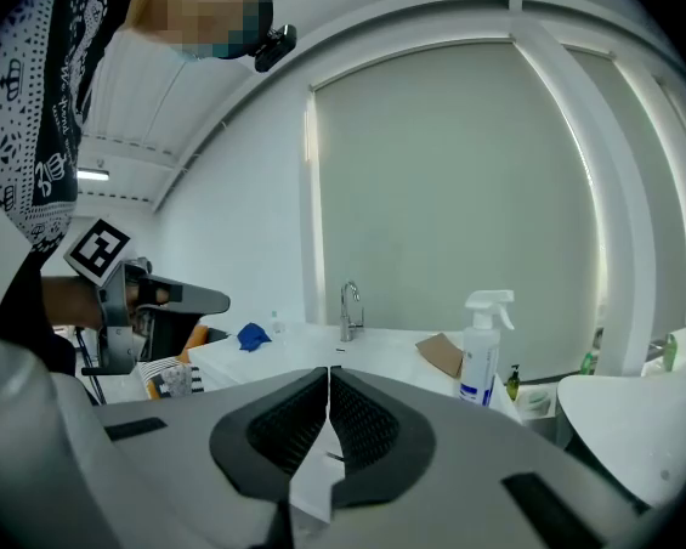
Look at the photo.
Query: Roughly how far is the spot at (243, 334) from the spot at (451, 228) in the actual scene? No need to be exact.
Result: 106 cm.
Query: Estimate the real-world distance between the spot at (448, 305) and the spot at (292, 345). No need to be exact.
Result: 74 cm.
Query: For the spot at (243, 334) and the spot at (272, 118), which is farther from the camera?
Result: The spot at (272, 118).
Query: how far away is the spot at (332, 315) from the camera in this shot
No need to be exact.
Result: 105 cm.
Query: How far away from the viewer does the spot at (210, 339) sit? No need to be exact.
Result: 130 cm.
